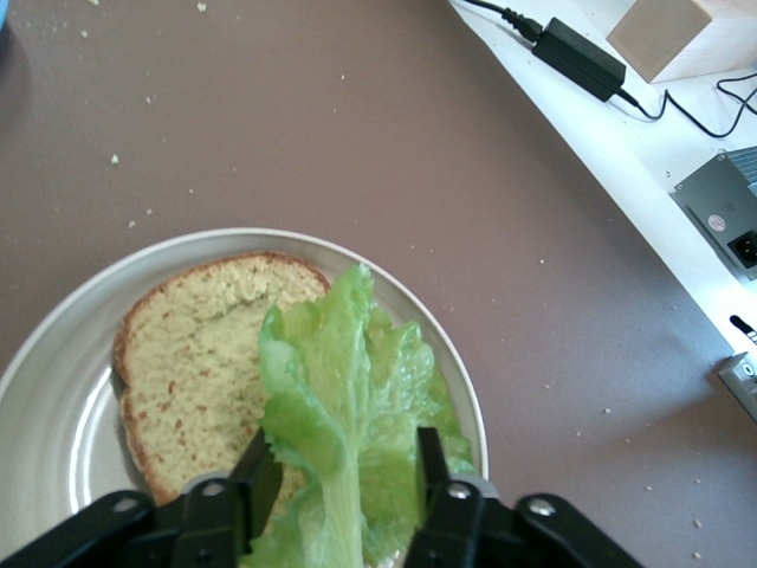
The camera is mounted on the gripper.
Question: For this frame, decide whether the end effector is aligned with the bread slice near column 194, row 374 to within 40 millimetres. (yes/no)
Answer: No.

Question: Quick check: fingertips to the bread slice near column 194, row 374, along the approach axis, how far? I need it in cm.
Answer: Roughly 2.9 centimetres.

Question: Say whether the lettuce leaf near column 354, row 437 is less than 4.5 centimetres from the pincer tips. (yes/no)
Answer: Yes.

